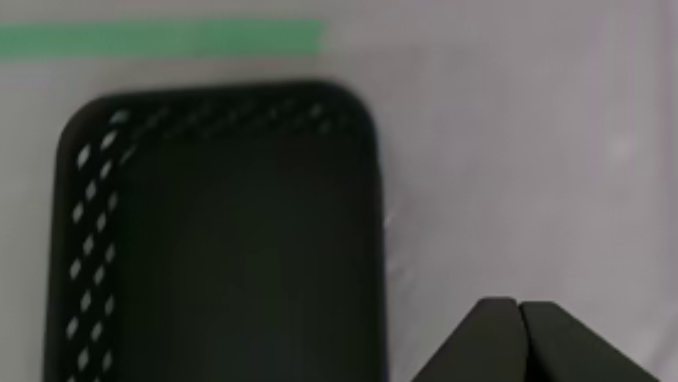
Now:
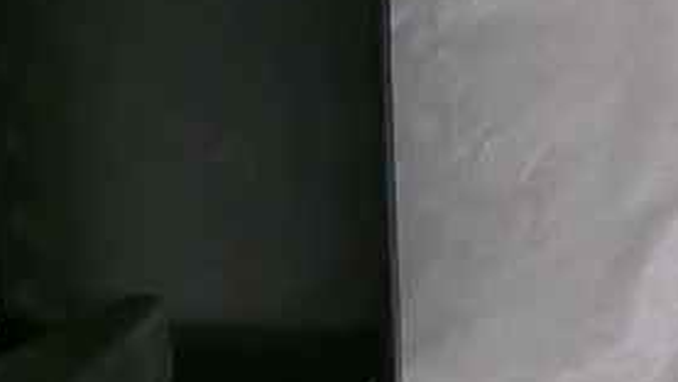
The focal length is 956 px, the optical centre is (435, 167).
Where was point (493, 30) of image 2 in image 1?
[455, 268]
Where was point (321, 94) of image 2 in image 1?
[343, 312]
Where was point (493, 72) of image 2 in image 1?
[456, 295]
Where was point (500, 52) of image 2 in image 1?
[460, 282]
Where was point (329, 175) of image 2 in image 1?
[347, 368]
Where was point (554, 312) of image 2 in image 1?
out of view
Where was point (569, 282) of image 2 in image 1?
out of view
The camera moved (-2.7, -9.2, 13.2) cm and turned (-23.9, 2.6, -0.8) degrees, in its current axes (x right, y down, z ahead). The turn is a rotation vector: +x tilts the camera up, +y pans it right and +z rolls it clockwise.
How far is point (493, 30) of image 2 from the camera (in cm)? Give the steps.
Same point in image 1: (455, 268)
Lens distortion: small
Corrected for the turn = (455, 268) rotated by (23.9, -2.6, 0.8) degrees = (412, -141)
Parallax in y = -141 - 30 = -171 px
Pixels from centre = -141 - 167 = -308 px
Depth = (focal length * move down - pixels from centre * move ahead) / parallax = (956 * (-9.2) - (-308) * 13.2) / (-171) = (-8795.2 - (-4065.6)) / (-171) = -4729.6 / (-171) = 27.7 cm
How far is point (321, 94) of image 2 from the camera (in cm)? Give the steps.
Same point in image 1: (343, 312)
Lens distortion: small
Corrected for the turn = (343, 312) rotated by (23.9, -2.6, 0.8) degrees = (296, -96)
Parallax in y = -96 - 94 = -190 px
Pixels from centre = -96 - 167 = -263 px
Depth = (focal length * move down - pixels from centre * move ahead) / parallax = (956 * (-9.2) - (-263) * 13.2) / (-190) = (-8795.2 - (-3471.6)) / (-190) = -5323.6 / (-190) = 28.0 cm
